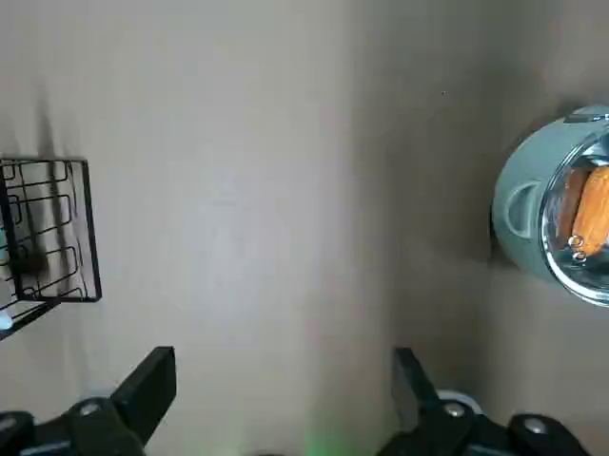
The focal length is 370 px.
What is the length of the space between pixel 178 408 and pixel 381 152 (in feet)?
1.849

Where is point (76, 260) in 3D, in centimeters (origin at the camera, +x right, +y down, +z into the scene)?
(-37.1, 4.4, 59.2)

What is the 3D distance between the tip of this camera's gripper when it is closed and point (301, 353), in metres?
0.498

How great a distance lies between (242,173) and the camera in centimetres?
55.9

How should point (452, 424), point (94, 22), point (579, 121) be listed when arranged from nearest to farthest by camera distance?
point (452, 424) < point (579, 121) < point (94, 22)

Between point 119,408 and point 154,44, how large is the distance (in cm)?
54.6

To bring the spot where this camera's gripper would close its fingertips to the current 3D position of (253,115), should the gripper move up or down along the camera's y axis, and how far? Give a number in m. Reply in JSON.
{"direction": "up", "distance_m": 0.224}

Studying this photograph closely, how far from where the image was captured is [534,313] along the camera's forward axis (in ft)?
2.006

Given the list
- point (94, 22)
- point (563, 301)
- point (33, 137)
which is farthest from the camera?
point (563, 301)

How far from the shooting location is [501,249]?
1.922 ft

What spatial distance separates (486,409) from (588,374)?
183 millimetres

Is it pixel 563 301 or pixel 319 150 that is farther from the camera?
pixel 563 301

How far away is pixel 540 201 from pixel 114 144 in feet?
1.931

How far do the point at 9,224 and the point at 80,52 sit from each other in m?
0.287

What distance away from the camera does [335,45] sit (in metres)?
0.518

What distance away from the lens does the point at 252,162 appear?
55.6 centimetres

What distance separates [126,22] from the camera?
51.1cm

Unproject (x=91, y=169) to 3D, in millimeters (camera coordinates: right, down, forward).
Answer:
(-327, -97, 559)

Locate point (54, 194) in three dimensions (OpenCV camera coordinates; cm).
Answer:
(-38.9, -6.1, 56.7)

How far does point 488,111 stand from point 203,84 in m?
0.418

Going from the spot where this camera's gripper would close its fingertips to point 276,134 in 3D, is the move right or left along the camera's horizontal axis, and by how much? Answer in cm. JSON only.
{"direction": "left", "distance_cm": 3.6}

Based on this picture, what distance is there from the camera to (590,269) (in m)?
0.494

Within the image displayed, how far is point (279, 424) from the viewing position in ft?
2.171

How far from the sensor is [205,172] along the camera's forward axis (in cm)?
55.9

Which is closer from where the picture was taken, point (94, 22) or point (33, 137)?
point (94, 22)

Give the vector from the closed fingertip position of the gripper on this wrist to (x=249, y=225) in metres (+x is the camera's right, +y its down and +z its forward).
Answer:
(-0.080, -0.063, 0.422)

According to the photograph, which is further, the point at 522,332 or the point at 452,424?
the point at 522,332
